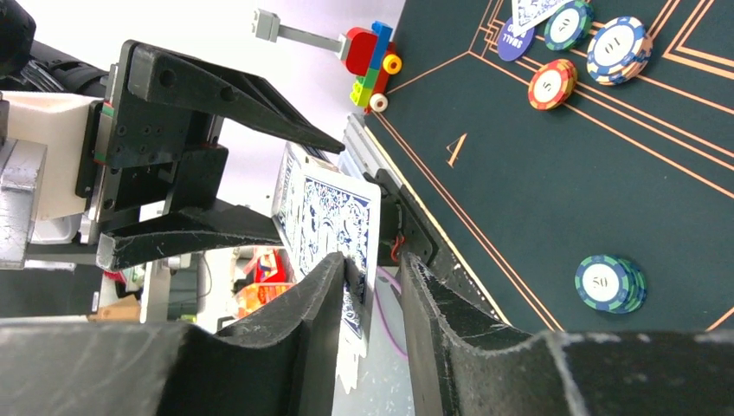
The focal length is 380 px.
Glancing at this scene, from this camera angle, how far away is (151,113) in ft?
0.61

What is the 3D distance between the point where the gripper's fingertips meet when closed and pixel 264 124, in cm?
11.7

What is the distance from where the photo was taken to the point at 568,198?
31.6 cm

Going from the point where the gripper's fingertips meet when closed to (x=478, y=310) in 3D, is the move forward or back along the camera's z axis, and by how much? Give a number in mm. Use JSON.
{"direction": "back", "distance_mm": 62}

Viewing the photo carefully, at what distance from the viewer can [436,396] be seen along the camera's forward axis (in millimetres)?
60

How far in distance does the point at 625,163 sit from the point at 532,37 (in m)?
0.16

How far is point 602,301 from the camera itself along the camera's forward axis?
27.0 centimetres

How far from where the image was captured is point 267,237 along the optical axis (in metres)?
0.25

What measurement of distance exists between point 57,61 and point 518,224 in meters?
0.37

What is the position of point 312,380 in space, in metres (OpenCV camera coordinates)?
(-0.012, 0.032, 0.073)

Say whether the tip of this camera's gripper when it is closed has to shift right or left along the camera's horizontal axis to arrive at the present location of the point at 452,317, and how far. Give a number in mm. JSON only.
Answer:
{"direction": "right", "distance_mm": 19}

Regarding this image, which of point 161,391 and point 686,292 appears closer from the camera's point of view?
point 161,391

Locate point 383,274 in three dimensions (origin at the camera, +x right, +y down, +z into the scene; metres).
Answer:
(0.014, 0.094, 0.578)

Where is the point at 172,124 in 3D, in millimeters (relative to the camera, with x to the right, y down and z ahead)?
(-109, -48, 201)

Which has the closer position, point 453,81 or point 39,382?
point 39,382

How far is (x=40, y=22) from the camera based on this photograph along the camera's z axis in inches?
20.40

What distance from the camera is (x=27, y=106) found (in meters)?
0.15

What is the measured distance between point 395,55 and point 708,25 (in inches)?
16.91

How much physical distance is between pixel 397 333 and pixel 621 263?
33.3 centimetres

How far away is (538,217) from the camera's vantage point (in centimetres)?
34.1

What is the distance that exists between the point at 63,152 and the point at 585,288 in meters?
0.33

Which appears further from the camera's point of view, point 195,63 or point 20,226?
point 195,63

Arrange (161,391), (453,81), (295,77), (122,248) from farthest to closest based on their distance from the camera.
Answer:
(295,77) > (453,81) > (122,248) > (161,391)

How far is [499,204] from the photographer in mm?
384

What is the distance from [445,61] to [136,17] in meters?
0.46

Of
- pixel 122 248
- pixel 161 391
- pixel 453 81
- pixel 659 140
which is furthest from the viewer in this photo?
pixel 453 81

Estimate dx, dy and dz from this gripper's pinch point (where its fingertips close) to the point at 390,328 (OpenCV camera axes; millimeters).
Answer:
(27, 142, 403)
